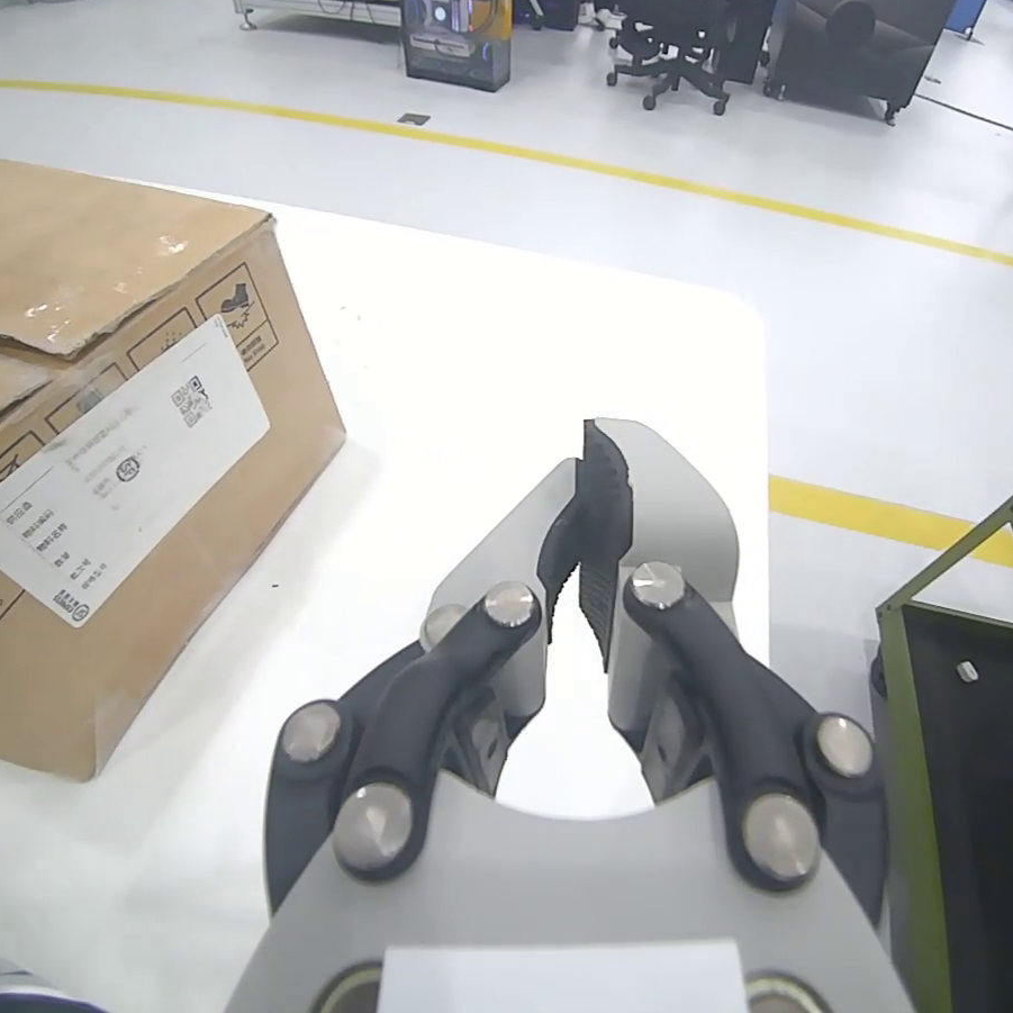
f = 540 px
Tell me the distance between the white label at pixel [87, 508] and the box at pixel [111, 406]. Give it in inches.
1.7 inches
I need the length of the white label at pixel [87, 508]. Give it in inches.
5.1 inches
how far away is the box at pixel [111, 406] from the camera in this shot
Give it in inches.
8.2 inches
